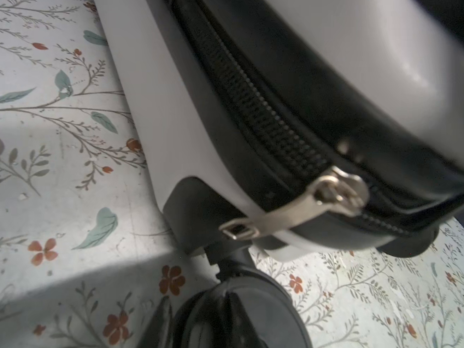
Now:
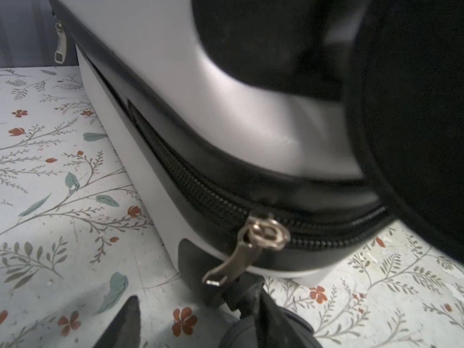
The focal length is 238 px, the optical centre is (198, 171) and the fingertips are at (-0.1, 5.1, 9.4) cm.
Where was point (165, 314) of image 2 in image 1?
[154, 267]
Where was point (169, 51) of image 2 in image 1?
out of view
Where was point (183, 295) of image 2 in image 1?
[174, 252]
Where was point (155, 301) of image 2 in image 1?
[145, 251]
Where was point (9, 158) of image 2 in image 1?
out of view
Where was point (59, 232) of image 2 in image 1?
[41, 139]
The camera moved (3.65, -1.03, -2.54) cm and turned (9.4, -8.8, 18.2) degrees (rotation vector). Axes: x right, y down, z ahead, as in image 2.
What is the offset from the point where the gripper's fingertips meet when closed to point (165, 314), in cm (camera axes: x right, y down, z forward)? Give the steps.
In image 1: (154, 267)
Lens distortion: small
Corrected for the turn = (154, 267) rotated by (-9.4, 8.8, -18.2) degrees = (229, 319)
Shift in x = 229 - 165 = 64 px
Pixels from centre = 229 - 198 = 31 px
Depth = (focal length · move right - pixels from centre · move ahead) / shift = (238 · 3.65 - 31 · (-2.54)) / 64 = (868.7 - (-78.74)) / 64 = 947.44 / 64 = 14.8 cm
Right of the camera ≈ -2.0 cm
Down from the camera ≈ 8.3 cm
From the fingertips = (right, down, depth) - fingertips = (-2.0, 8.3, 14.8) - (-0.1, 5.1, 9.4) = (-1.9, 3.2, 5.4) cm
Between the fingers? no
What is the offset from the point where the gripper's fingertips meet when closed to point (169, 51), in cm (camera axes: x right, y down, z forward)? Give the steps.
In image 1: out of view, so can't triangulate
Estimated depth ≈ 8.0 cm
Right of the camera ≈ -1.0 cm
Down from the camera ≈ -3.8 cm
From the fingertips = (right, down, depth) - fingertips = (-1.0, -3.8, 8.0) - (-0.1, 5.1, 9.4) = (-0.9, -8.9, -1.4) cm
Between the fingers? no
